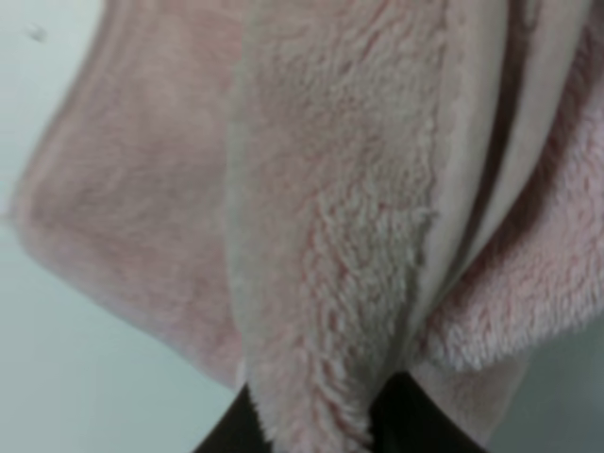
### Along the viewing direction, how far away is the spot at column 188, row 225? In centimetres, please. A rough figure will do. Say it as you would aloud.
twenty-three centimetres

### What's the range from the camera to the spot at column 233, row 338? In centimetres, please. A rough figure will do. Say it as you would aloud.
twenty-three centimetres

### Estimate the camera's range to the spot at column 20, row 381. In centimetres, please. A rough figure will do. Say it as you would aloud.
twenty-five centimetres

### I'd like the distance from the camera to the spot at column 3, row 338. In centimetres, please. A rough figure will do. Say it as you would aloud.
twenty-five centimetres

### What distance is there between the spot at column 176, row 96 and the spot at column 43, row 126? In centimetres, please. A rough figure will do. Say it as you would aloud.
six centimetres

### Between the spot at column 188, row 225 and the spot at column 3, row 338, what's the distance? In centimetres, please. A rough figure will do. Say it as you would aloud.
ten centimetres

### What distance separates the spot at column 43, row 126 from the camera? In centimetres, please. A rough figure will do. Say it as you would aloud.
twenty-four centimetres

